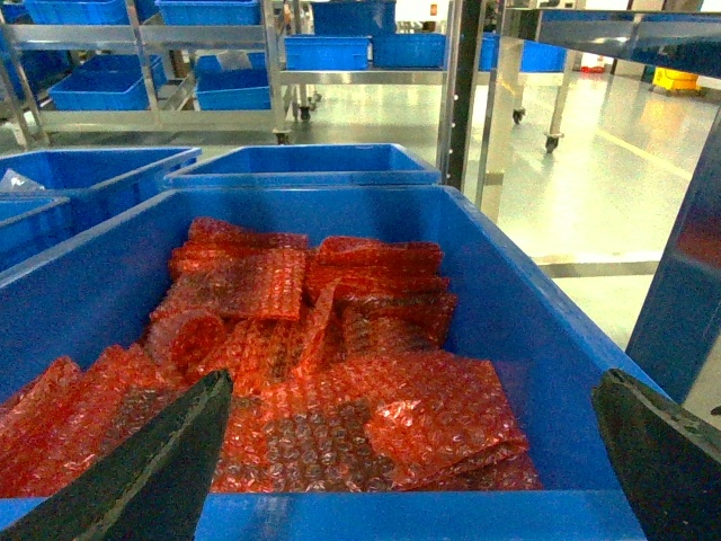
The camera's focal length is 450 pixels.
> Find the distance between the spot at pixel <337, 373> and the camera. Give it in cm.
31.1 centimetres, roughly.
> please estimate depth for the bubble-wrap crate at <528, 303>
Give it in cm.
About 27.0 centimetres.
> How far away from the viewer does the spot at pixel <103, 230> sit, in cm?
Depth: 39.1 centimetres.
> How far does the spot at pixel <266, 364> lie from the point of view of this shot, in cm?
It's 34.6 centimetres away.
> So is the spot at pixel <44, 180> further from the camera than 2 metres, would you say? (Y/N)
N
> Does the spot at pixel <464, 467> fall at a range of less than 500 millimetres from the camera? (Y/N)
Y
